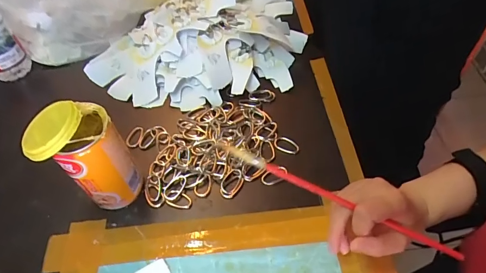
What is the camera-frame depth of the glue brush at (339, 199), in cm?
31.6
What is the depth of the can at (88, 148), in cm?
37.4
